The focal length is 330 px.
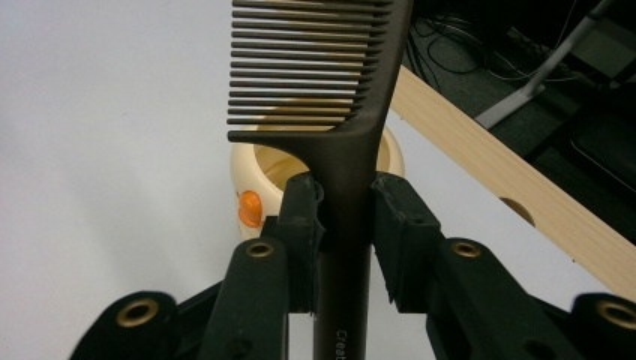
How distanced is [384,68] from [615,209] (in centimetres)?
156.2

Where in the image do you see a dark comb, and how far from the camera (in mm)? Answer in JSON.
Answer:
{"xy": [341, 119], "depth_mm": 80}

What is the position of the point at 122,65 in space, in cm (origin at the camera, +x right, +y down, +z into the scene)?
(-20.1, -11.8, 33.3)

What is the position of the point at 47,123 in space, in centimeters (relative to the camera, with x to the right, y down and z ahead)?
(-23.6, -4.9, 28.3)

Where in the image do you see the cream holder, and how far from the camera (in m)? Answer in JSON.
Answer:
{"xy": [263, 176], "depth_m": 0.166}

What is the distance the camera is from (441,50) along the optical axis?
1.563 m

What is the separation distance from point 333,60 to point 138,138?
0.264m

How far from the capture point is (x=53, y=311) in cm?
20.6

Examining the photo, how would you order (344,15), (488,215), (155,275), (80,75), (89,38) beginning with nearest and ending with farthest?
(344,15)
(155,275)
(488,215)
(80,75)
(89,38)

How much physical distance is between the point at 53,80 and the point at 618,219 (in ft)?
5.298

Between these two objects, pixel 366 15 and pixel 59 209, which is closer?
pixel 366 15

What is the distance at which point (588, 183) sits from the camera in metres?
1.244

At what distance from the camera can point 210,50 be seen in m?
0.366

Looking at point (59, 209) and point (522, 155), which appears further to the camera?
point (522, 155)

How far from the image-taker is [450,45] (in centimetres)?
159.3

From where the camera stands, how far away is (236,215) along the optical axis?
26.0 centimetres

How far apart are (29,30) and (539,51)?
1.892m

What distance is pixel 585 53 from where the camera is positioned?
1.207m

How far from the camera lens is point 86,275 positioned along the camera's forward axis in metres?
0.220
